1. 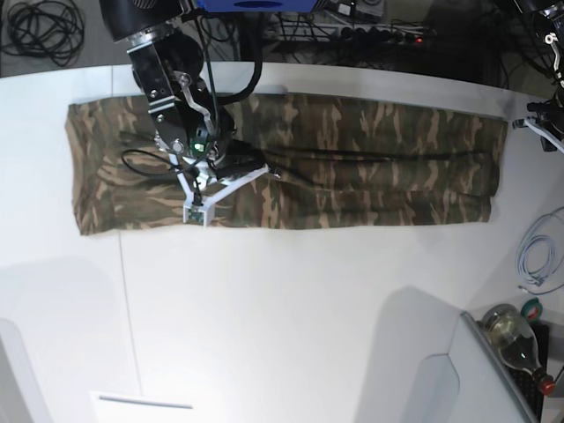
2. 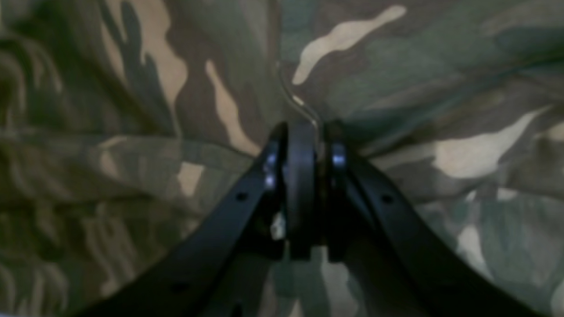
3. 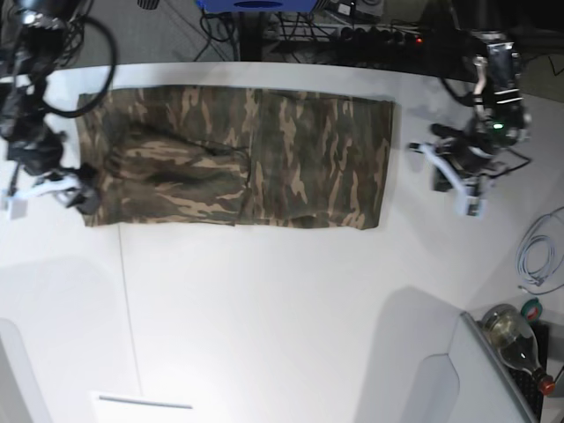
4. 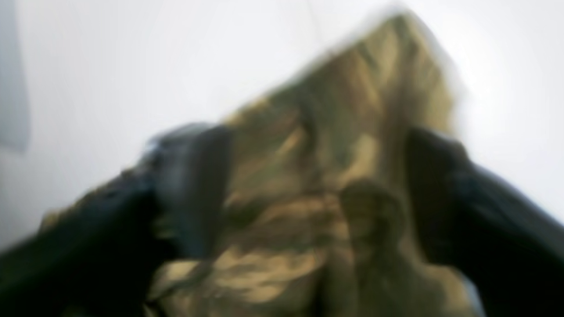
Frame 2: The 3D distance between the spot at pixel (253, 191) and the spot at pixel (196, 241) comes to 0.8 in.
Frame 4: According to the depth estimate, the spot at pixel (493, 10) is 6.1 in from the camera.
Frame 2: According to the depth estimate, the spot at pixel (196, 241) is 2.7 in from the camera.
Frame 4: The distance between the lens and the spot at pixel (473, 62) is 6.3 in.
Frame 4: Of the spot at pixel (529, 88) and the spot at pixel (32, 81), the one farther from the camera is the spot at pixel (32, 81).
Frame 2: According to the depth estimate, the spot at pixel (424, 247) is 2.4 in from the camera.
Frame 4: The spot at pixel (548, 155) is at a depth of 5.5 in.
